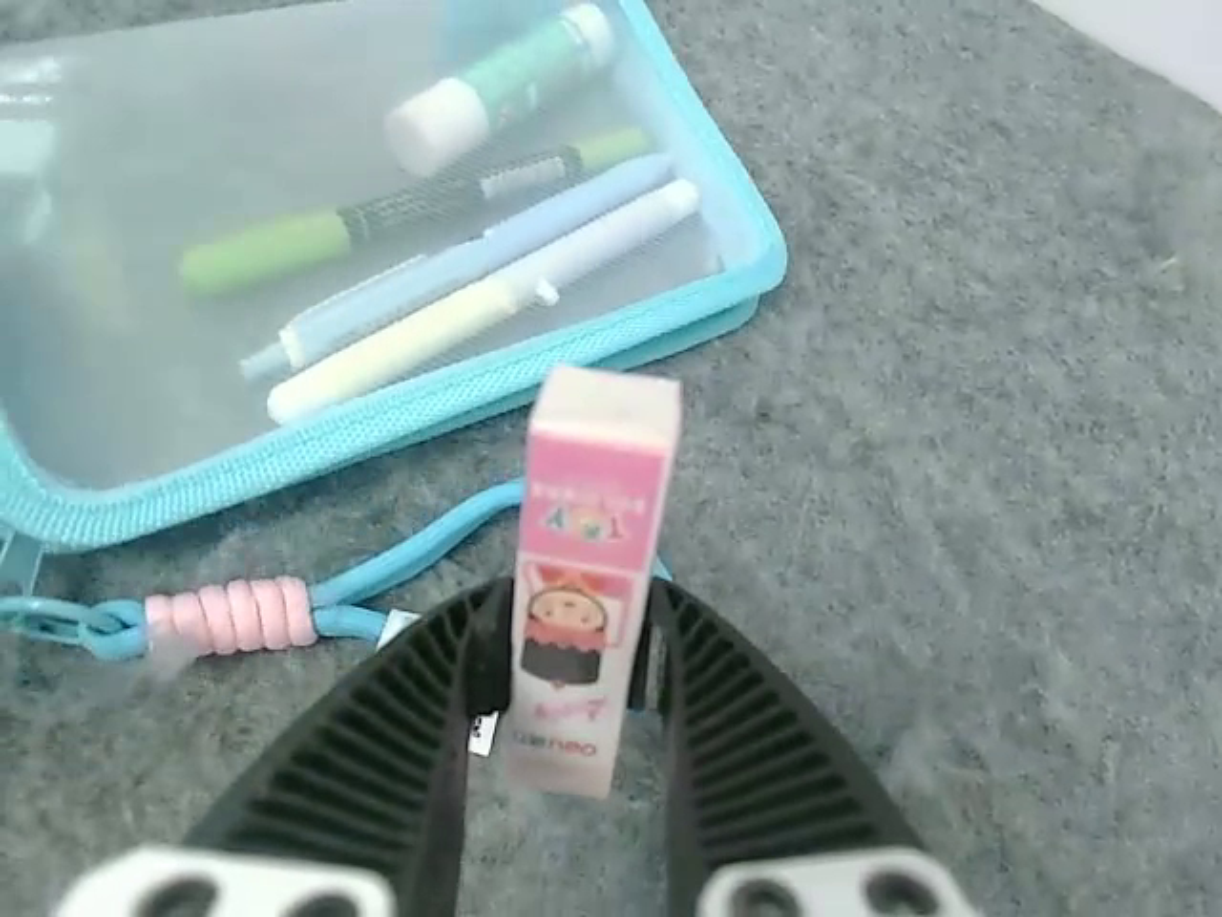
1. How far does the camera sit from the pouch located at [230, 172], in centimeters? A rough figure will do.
Estimated at 23 cm.
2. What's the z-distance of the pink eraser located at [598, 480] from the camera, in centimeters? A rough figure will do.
10 cm.
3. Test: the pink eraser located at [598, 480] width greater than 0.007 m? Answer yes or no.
Yes.
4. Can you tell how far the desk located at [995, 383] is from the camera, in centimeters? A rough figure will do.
Approximately 28 cm.
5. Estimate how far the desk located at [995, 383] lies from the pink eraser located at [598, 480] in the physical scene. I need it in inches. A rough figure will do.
roughly 8 in
